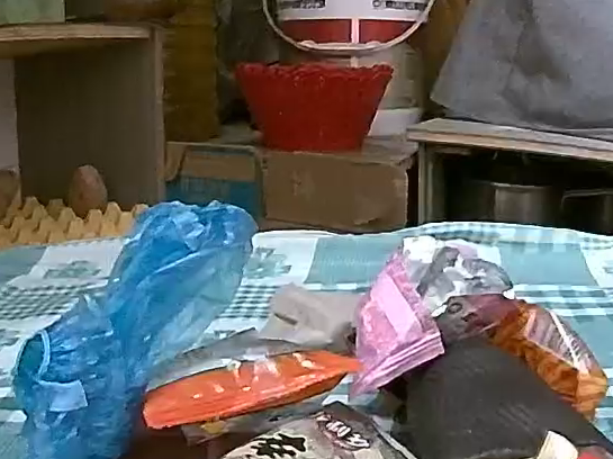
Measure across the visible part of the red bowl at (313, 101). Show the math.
Real span ≈ 19.3 cm
Edge pixels: (246, 106), (379, 106)
Span in the image = 379 − 246 = 133 px
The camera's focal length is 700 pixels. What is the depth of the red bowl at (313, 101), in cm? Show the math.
Distance = focal length × real span ÷ span in the image = 700 × 19.3 ÷ 133 = 101.6 cm
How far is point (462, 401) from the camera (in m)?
0.259
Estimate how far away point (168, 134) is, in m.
1.017
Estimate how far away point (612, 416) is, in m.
0.333
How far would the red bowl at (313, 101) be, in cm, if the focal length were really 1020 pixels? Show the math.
Distance = focal length × real span ÷ span in the image = 1020 × 19.3 ÷ 133 = 148.0 cm
